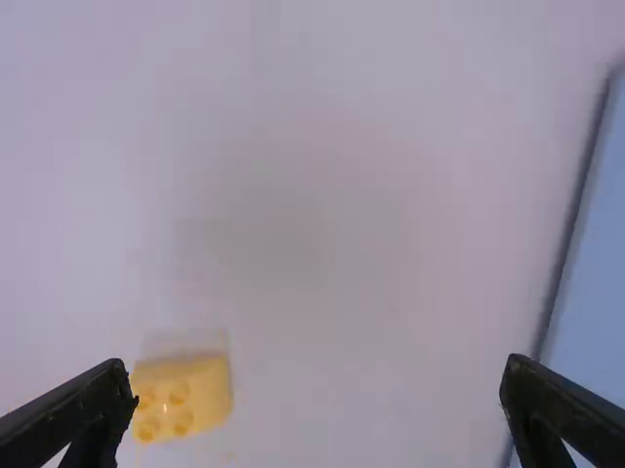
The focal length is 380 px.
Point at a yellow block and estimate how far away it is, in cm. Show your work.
Location: (186, 395)
Opposite edges: (177, 359), (184, 436)
Size in the image = sqrt((184 - 177)^2 + (436 - 359)^2) = 77 px
Actual size ≈ 3.7 cm
Depth = focal length * actual size / size in the image = 380 * 3.7 / 77 = 18.3 cm
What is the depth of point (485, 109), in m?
0.213
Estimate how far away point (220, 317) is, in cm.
20.2
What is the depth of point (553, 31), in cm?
21.3
